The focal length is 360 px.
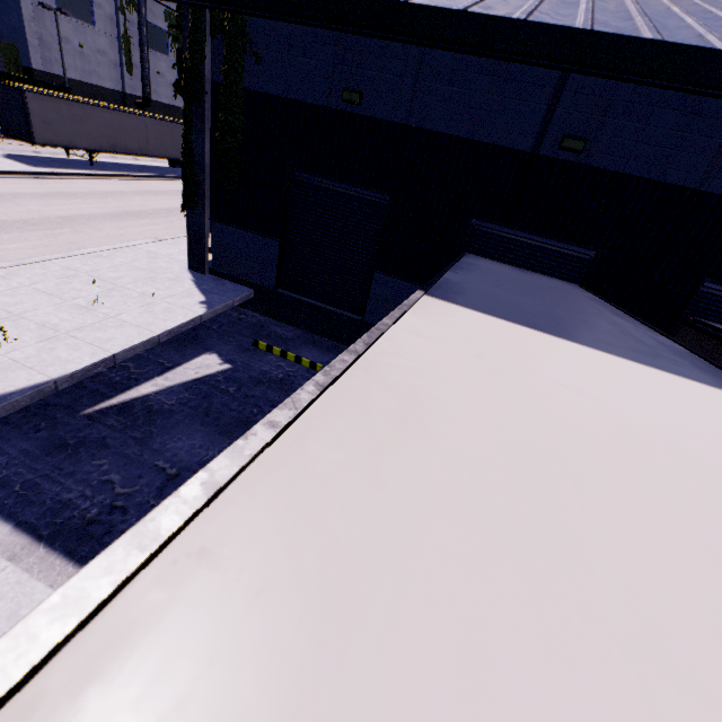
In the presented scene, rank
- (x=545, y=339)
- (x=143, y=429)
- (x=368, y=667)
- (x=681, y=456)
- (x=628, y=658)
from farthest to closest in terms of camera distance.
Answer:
1. (x=143, y=429)
2. (x=545, y=339)
3. (x=681, y=456)
4. (x=628, y=658)
5. (x=368, y=667)

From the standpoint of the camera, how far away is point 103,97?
4150cm

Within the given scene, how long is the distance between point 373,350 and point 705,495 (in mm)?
1223

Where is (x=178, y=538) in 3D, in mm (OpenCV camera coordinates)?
(-303, 296, 601)

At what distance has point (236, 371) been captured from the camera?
9.05m

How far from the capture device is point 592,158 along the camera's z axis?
750cm

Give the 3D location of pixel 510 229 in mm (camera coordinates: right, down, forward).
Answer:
(3636, -3197, 8781)

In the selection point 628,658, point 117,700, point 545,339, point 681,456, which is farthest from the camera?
point 545,339

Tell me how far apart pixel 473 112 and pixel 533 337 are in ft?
24.9

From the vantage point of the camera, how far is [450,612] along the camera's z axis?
60cm

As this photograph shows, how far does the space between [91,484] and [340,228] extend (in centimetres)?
804

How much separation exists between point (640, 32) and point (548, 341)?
2.43m

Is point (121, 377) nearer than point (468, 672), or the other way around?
point (468, 672)

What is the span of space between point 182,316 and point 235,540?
9.59 meters

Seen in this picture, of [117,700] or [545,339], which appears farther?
[545,339]

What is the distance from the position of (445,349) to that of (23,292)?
35.2 ft

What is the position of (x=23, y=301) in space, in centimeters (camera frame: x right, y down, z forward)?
(-757, -133, 809)

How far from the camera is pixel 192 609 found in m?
0.51

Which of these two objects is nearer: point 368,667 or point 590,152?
point 368,667

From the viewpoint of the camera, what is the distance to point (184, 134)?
394 inches

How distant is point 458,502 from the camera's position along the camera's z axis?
0.84m

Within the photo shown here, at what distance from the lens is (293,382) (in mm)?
9227

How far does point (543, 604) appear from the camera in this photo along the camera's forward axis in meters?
0.66
